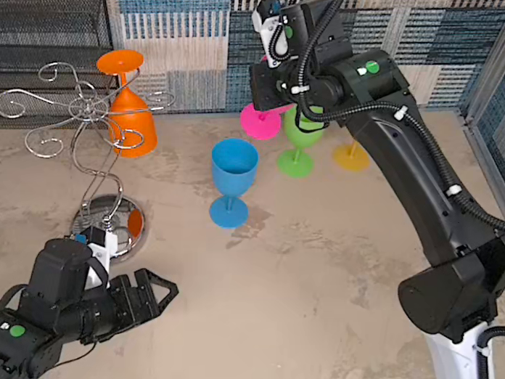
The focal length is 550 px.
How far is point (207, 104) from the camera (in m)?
1.261
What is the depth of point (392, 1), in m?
1.082
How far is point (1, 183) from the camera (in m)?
1.134
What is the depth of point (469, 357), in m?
0.601
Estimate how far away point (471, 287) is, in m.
0.542
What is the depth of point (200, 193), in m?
1.106
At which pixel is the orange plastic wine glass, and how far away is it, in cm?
(133, 128), 93.6 cm
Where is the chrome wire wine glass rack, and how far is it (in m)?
(91, 114), 0.797 m
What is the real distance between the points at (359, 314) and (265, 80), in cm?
45.6
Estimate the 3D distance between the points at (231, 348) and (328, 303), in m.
0.190
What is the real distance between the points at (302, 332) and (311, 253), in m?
0.156
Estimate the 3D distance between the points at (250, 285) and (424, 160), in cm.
47.2
